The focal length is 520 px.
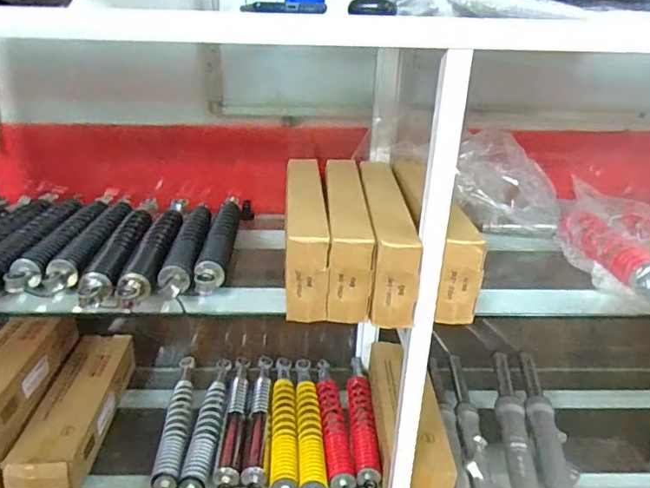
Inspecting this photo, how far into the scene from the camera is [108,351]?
1.02m

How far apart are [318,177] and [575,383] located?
754mm

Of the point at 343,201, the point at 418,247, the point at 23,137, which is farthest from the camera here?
the point at 23,137

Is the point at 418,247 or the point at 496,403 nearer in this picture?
the point at 418,247

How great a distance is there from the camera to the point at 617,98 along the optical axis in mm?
1041

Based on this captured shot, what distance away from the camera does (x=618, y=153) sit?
108.8 cm

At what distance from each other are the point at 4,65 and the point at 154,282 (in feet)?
1.94

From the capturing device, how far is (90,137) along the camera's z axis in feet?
3.25

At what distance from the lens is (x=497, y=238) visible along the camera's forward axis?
3.115 feet

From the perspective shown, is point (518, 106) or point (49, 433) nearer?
point (49, 433)

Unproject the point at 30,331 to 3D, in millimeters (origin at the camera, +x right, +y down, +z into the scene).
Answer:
(-528, 157, 913)

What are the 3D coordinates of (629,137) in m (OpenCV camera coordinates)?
(0.624, -0.218, 1.086)

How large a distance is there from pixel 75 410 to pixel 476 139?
83.7 centimetres

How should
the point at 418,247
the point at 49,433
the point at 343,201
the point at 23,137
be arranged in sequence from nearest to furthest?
1. the point at 418,247
2. the point at 343,201
3. the point at 49,433
4. the point at 23,137

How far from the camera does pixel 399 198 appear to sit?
0.77 m

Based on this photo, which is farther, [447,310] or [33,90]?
[33,90]

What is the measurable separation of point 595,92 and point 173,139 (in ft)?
2.73

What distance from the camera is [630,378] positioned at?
113.6 cm

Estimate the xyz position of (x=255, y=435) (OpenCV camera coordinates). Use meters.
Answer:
(-0.123, 0.337, 0.910)

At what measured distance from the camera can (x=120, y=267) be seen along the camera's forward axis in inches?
27.29

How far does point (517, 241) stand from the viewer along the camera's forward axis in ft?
3.07

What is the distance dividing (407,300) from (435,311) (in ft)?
0.14

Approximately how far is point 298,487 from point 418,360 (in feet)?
1.04
